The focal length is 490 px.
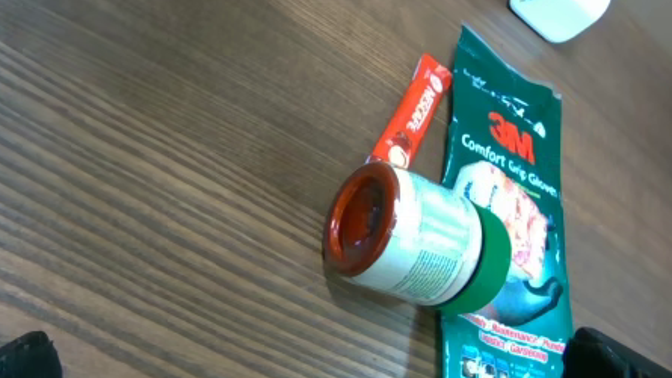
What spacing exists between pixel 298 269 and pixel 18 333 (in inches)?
5.21

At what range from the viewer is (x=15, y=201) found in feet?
0.652

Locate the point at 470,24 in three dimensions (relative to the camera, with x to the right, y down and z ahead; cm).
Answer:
(12.1, -14.9, 44.8)

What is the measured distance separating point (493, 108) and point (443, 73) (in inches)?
2.11

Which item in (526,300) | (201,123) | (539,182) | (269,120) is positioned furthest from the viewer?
(539,182)

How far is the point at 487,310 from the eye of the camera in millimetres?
327

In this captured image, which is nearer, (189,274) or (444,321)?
(189,274)

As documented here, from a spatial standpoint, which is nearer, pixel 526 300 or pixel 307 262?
pixel 307 262

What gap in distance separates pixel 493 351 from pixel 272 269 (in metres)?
0.157

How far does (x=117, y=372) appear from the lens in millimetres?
202

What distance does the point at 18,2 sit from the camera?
8.80 inches

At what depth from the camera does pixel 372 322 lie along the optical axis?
0.285 meters

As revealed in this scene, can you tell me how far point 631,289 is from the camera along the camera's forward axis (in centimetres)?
46.5

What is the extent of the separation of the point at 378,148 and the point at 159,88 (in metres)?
0.140

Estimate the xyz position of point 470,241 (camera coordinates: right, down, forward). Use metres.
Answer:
(0.068, 0.027, 0.254)

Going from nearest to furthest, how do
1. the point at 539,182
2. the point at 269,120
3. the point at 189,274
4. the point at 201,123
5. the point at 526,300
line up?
the point at 189,274, the point at 201,123, the point at 269,120, the point at 526,300, the point at 539,182

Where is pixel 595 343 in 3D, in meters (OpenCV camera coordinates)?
(0.045, 0.027, 0.087)

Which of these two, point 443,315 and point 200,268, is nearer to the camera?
point 200,268

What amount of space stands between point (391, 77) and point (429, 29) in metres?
0.078

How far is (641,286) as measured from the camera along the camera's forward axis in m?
0.478

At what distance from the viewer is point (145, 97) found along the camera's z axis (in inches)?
9.69

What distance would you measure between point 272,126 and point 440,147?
0.141 metres

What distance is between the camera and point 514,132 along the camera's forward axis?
0.404 meters
